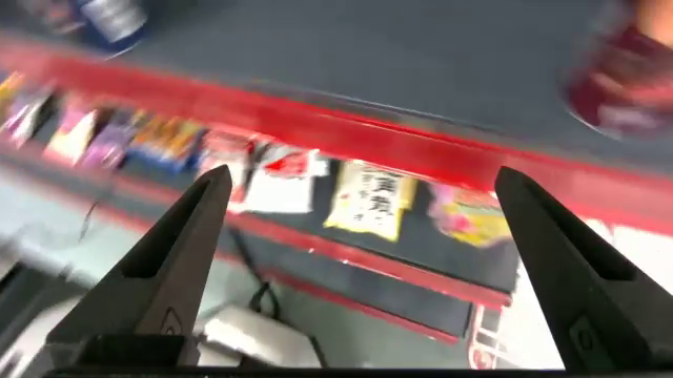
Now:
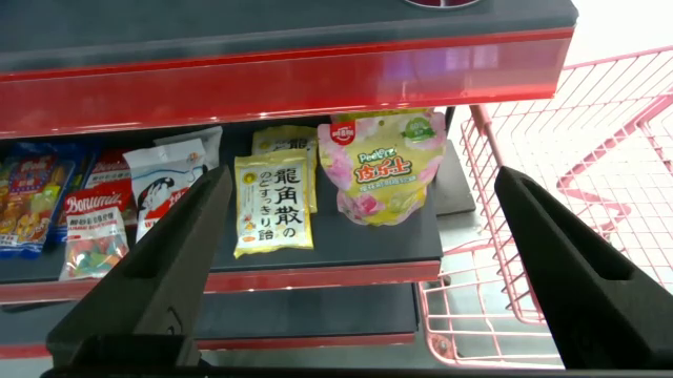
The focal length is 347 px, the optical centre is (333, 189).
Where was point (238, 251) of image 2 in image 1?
[328, 222]
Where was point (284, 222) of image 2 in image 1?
[376, 210]
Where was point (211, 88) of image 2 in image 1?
[369, 143]
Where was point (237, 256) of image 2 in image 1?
[325, 226]
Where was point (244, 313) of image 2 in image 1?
[314, 262]
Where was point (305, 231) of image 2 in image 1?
[393, 224]
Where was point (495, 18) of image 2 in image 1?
[654, 164]
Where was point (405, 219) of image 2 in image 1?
[488, 247]
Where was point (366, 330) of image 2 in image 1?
[415, 318]
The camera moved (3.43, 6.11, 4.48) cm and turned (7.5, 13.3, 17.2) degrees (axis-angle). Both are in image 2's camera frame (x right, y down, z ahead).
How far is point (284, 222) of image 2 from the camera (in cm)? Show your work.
In image 1: (376, 210)
Lens distortion: small
With the camera's turn undone = (376, 210) rotated by (-7.5, -13.3, -17.2) degrees = (307, 254)
Disparity in y = 254 - 222 = 32 px
Pixels from centre = 254 - 189 = 65 px
Depth = (focal length · move down - pixels from centre · move ahead) / disparity = (347 · 6.11 - 65 · 4.48) / 32 = (2120.17 - 291.2) / 32 = 1828.97 / 32 = 57.2 cm
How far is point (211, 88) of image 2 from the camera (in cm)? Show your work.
In image 1: (369, 143)
Lens distortion: small
With the camera's turn undone = (369, 143) rotated by (-7.5, -13.3, -17.2) degrees = (281, 192)
Disparity in y = 192 - 88 = 104 px
Pixels from centre = 192 - 189 = 3 px
Depth = (focal length · move down - pixels from centre · move ahead) / disparity = (347 · 6.11 - 3 · 4.48) / 104 = (2120.17 - 13.44) / 104 = 2106.73 / 104 = 20.3 cm
